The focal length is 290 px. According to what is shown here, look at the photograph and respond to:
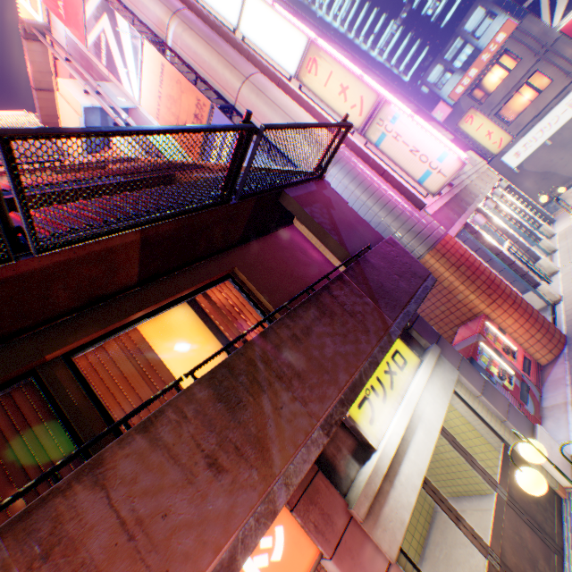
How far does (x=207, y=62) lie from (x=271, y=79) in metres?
2.71

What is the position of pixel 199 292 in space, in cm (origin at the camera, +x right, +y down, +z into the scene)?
(-145, 11, 482)

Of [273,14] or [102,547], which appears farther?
[273,14]

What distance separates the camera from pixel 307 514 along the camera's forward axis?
3.10m

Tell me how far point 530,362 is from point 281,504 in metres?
8.97

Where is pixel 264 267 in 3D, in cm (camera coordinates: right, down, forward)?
(-43, -36, 559)

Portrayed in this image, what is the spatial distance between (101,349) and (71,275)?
3.96 feet

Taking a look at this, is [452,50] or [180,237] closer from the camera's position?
[180,237]

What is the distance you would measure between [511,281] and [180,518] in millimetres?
13046

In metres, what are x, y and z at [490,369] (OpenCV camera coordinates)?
(5.17, 2.12, 7.24)

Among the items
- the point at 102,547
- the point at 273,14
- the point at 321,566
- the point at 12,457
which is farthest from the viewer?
the point at 273,14

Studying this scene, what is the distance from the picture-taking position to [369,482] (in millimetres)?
3475

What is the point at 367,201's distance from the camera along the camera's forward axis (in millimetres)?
9469

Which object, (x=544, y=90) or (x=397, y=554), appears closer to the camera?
(x=397, y=554)

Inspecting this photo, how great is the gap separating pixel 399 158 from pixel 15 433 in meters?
11.3

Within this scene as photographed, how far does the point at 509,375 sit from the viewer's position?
24.3 feet

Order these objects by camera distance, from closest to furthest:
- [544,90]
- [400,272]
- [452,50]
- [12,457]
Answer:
[12,457] → [400,272] → [544,90] → [452,50]

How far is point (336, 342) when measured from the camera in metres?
3.46

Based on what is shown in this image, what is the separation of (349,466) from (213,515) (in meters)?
2.31

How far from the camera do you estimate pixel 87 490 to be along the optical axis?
1850 mm

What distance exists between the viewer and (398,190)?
953cm

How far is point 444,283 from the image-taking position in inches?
352

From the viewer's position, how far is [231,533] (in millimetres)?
2023
